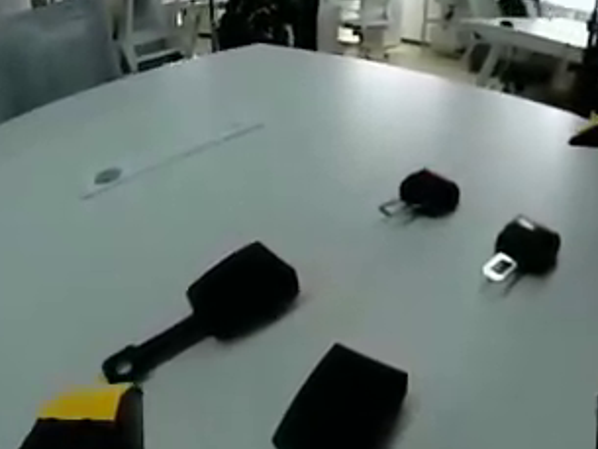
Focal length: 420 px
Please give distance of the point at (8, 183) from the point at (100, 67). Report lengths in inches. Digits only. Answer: 22.9
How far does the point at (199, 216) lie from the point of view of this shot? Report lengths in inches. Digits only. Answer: 16.6
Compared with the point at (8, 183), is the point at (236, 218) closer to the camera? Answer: yes
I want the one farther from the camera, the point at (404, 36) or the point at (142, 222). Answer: point at (404, 36)
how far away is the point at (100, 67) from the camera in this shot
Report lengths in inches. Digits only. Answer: 38.5
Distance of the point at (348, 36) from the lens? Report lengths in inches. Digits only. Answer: 166.1
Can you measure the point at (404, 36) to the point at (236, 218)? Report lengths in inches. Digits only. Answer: 183.5
